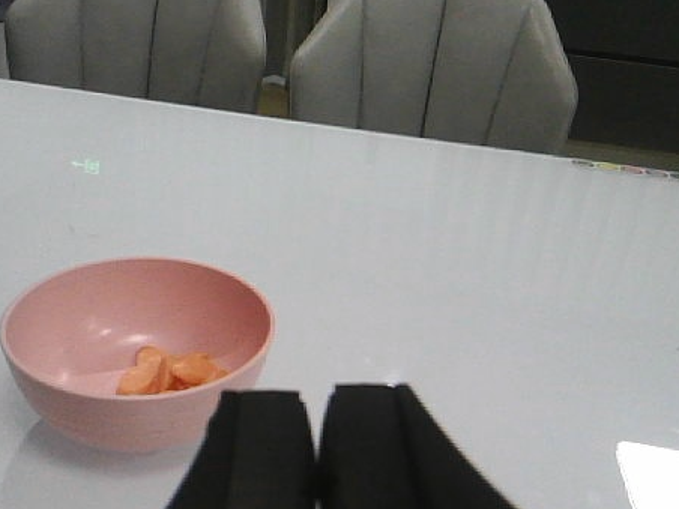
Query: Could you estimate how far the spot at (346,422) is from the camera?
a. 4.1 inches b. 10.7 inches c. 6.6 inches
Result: a.
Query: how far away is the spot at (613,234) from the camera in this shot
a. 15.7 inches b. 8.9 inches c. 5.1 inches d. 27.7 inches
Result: d.
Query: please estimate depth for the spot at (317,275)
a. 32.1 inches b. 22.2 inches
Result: b.
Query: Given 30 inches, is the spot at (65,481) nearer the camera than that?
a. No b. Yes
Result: b.
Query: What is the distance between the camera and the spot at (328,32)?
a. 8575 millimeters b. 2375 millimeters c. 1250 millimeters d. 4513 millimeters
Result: c.
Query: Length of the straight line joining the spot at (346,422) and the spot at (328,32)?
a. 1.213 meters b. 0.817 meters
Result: a.
